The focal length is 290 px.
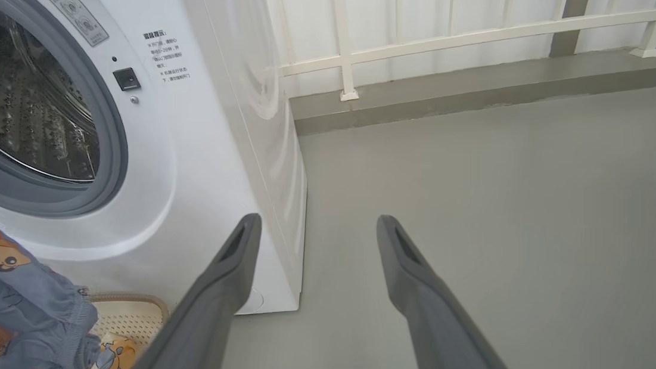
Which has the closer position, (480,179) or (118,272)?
(118,272)

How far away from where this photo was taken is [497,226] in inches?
24.33

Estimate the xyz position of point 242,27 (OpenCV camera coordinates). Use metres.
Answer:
(-0.112, -0.208, 0.371)

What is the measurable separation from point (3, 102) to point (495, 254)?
0.961m

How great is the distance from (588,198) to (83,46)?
2.935 feet

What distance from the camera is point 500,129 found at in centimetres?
90.1

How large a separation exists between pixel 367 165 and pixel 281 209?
0.441 m

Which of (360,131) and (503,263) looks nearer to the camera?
(503,263)

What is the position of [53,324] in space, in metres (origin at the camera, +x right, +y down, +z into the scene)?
(-0.274, 0.141, 0.269)

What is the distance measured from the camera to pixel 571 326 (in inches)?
17.50

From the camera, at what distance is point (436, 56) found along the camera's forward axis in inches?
44.18

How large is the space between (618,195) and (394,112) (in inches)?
24.37

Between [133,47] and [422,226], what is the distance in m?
0.600

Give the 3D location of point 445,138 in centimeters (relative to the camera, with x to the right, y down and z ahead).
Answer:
(36.3, -14.0, 91.1)

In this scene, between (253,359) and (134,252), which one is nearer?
(134,252)

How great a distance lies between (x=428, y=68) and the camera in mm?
1150

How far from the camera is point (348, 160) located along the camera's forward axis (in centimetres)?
90.7

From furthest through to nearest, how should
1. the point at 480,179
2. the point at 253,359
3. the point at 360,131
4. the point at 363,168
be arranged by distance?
the point at 360,131
the point at 363,168
the point at 480,179
the point at 253,359

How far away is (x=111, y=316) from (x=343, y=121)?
84.2cm

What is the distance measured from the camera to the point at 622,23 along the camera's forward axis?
965 mm

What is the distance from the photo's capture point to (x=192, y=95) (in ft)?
0.921

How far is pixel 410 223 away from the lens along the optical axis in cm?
66.6

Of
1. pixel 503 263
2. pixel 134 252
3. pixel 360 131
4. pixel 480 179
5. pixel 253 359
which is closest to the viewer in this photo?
pixel 134 252
